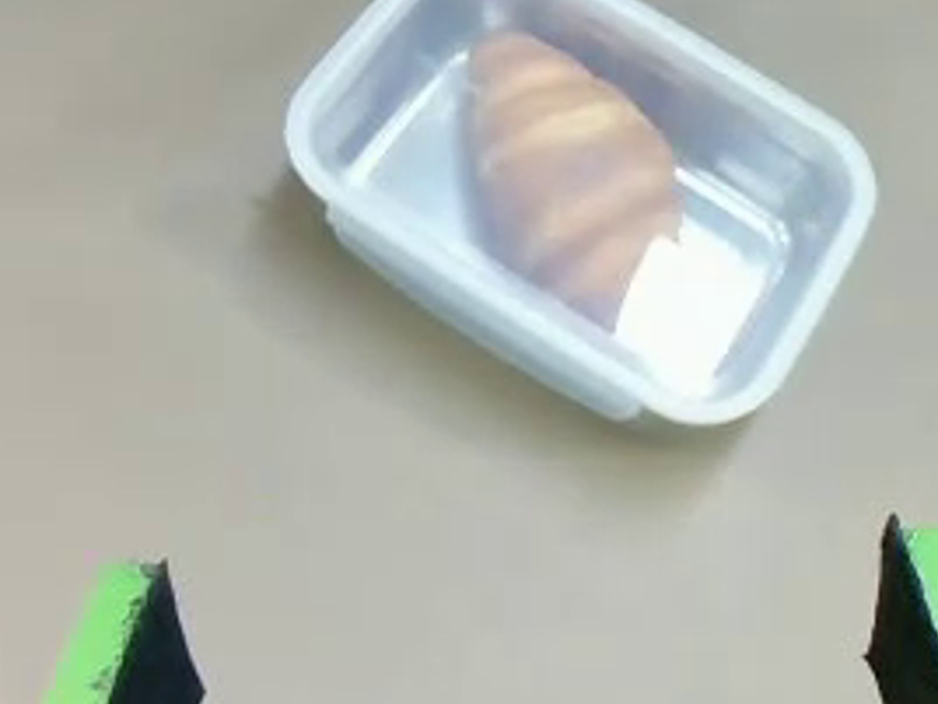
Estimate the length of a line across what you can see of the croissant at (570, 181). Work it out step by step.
Real span: about 8.3 cm
Edges: (474, 112), (653, 241)
Span in the image = sqrt((653 - 474)^2 + (241 - 112)^2) = 221 px
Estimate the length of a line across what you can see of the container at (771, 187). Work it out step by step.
Real span: about 19.5 cm
Edges: (342, 38), (814, 327)
Span in the image = sqrt((814 - 342)^2 + (327 - 38)^2) = 553 px
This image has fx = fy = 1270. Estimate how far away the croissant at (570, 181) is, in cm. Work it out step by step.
Depth = focal length * real span / span in the image = 1270 * 8.3 / 221 = 47.7 cm
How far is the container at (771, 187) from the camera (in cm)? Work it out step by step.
Depth = focal length * real span / span in the image = 1270 * 19.5 / 553 = 44.8 cm
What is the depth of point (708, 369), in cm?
46.8
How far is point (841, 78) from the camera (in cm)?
53.6
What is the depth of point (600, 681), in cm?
41.2
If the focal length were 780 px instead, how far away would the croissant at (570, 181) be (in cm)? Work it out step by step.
Depth = focal length * real span / span in the image = 780 * 8.3 / 221 = 29.3 cm
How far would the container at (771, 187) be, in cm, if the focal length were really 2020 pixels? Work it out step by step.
Depth = focal length * real span / span in the image = 2020 * 19.5 / 553 = 71.2 cm
